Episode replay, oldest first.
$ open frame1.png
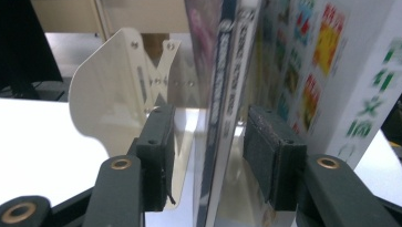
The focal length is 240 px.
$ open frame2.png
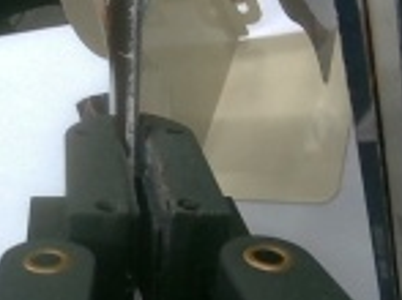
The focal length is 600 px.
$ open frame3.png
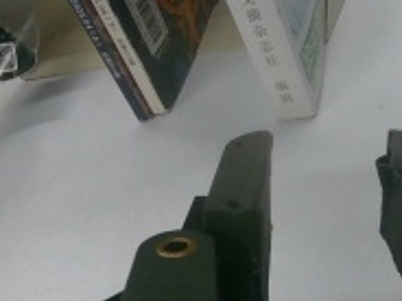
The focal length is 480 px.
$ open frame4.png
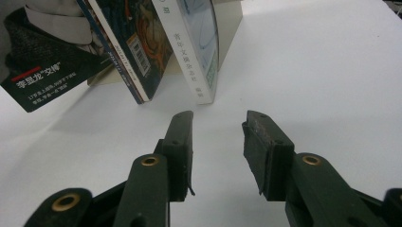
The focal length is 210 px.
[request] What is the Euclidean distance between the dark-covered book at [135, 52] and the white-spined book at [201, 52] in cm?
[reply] 7.3 cm
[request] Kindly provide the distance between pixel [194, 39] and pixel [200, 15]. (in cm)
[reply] 2.7 cm
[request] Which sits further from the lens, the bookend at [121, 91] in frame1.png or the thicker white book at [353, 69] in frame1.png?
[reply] The bookend
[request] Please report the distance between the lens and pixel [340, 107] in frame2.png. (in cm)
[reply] 36.1 cm
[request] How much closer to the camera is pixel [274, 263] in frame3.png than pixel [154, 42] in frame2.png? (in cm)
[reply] 18.3 cm
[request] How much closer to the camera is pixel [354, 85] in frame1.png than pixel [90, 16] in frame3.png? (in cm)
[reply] 10.5 cm
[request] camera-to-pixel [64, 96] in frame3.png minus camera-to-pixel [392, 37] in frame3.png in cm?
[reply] 8.1 cm
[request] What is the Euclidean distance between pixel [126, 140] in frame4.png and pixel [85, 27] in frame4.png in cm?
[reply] 15.6 cm
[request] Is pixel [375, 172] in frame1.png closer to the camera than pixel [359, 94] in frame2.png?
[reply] No
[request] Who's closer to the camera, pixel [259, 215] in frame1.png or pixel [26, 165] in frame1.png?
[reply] Pixel [259, 215] in frame1.png
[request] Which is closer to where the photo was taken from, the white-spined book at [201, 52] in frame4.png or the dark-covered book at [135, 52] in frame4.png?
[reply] The white-spined book
